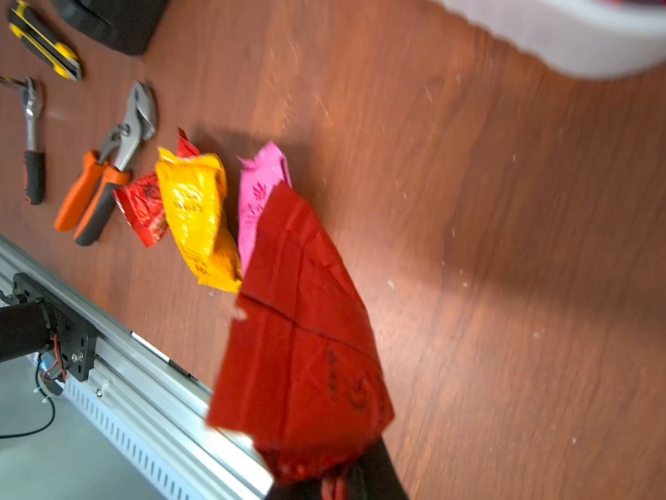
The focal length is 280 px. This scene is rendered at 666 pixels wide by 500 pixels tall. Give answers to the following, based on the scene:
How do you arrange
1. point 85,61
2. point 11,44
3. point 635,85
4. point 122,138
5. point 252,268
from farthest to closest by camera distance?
point 11,44 > point 85,61 > point 122,138 > point 635,85 > point 252,268

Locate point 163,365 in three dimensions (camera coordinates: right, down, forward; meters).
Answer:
(-0.185, 0.117, 0.309)

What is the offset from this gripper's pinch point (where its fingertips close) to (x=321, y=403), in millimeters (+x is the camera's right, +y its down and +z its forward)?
(-4, -17, -33)

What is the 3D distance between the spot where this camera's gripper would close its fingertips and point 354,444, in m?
0.034

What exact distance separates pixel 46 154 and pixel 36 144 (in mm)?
17

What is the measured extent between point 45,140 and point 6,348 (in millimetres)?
246

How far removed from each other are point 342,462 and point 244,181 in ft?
0.587

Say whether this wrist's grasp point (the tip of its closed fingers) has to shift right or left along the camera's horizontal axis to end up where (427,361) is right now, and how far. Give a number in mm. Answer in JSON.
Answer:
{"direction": "right", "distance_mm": 62}

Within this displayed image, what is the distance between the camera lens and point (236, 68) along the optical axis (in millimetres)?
234

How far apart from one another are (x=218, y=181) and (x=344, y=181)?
91 millimetres

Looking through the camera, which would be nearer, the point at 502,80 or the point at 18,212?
the point at 502,80

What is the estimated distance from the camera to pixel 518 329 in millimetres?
165

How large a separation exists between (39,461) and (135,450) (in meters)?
0.111

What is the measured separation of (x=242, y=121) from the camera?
236mm

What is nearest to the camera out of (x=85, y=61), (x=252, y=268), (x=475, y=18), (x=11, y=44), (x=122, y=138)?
(x=252, y=268)

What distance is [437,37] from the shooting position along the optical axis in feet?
0.558

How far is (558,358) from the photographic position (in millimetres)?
159

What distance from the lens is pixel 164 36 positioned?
26.5 cm

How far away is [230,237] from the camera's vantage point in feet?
0.730

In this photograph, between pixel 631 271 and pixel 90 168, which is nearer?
pixel 631 271

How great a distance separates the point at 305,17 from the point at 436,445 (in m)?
0.298

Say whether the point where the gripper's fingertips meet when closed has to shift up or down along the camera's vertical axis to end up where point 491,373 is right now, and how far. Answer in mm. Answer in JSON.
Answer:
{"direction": "down", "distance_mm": 22}

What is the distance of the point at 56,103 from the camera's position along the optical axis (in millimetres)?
351

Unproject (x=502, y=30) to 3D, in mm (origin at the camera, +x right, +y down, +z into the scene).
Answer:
(94, -113, 151)

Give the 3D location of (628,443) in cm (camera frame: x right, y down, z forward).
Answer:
(15.9, 9.7, 14.9)

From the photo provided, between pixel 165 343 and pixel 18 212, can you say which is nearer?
pixel 165 343

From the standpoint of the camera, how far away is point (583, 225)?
0.489 ft
